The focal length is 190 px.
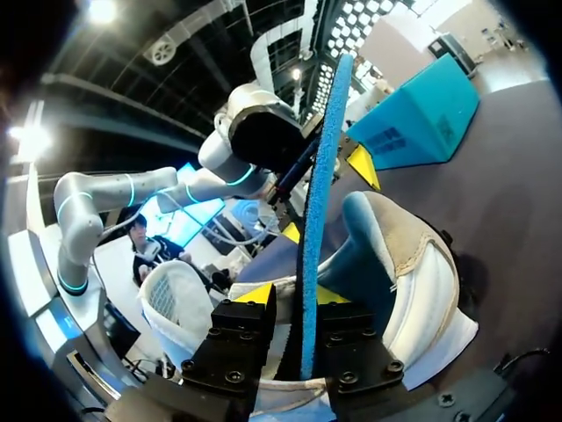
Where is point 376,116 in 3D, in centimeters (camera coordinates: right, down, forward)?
(16.3, -19.6, 29.9)

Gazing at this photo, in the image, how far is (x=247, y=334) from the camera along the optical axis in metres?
0.07

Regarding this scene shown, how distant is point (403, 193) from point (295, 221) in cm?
20.6

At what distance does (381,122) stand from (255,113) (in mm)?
261

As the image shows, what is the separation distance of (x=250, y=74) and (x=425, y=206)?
21.344 feet

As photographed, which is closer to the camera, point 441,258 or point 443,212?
point 441,258

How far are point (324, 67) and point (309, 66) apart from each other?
1.906ft

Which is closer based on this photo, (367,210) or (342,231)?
(367,210)

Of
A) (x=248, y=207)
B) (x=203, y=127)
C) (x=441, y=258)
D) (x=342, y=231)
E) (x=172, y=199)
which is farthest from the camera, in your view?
(x=203, y=127)

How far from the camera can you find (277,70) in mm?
5083

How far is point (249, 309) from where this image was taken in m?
0.08

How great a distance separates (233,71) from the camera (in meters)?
4.08

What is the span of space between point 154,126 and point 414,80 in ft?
19.12

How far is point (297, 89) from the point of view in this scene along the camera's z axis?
6333 millimetres

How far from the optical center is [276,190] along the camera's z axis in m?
0.23

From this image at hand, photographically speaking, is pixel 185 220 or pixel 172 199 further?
pixel 185 220

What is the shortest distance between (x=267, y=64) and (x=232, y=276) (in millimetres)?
6057

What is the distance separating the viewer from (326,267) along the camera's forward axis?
0.386 feet

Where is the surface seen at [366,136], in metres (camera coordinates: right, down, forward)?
(0.175, -0.190, 0.389)

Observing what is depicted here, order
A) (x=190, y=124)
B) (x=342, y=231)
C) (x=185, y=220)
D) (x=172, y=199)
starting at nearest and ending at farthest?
1. (x=342, y=231)
2. (x=172, y=199)
3. (x=185, y=220)
4. (x=190, y=124)

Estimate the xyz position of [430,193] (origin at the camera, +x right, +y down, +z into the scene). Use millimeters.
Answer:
(198, -32, 213)

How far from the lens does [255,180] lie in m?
0.39

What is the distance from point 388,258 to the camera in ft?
0.21
